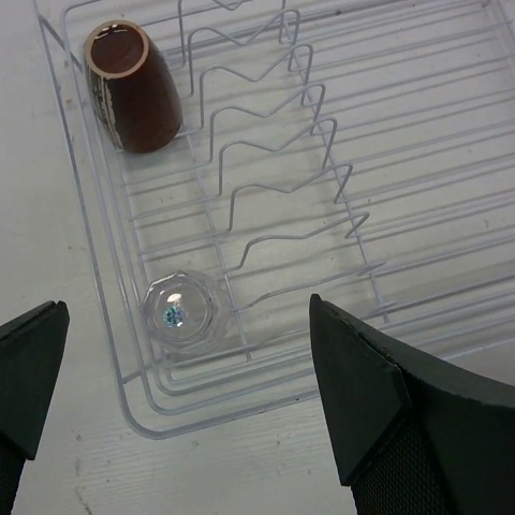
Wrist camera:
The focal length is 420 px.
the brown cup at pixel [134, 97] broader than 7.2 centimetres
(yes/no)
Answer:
No
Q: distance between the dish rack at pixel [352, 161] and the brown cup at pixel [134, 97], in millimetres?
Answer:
~197 millimetres
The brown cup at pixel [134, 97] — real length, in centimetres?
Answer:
~9.8 centimetres
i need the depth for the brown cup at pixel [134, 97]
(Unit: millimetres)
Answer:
~273 millimetres
